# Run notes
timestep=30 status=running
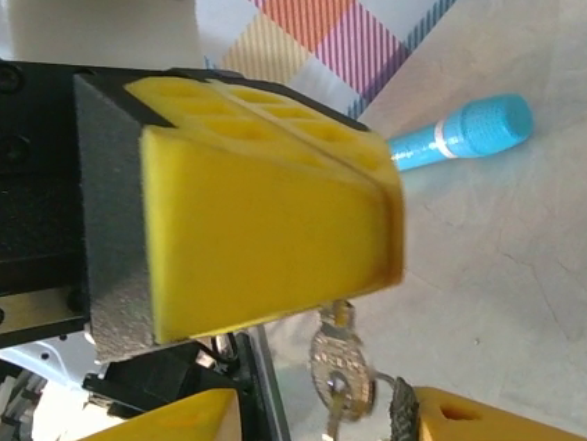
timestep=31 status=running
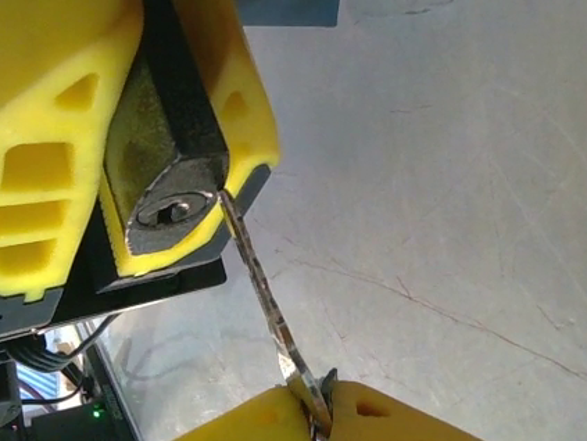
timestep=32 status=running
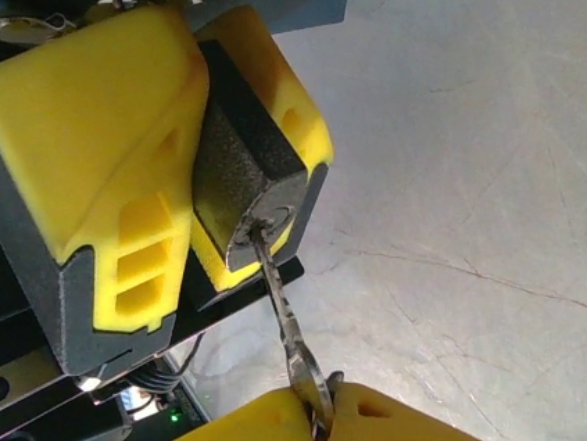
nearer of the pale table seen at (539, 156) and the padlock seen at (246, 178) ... the padlock
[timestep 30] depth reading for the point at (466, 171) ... 17.9 inches
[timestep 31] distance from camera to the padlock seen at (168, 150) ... 2.8 inches
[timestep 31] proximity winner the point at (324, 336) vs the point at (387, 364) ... the point at (387, 364)
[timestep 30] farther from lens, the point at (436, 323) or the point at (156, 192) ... the point at (436, 323)
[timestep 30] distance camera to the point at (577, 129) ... 14.9 inches
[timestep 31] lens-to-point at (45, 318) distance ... 4.3 inches
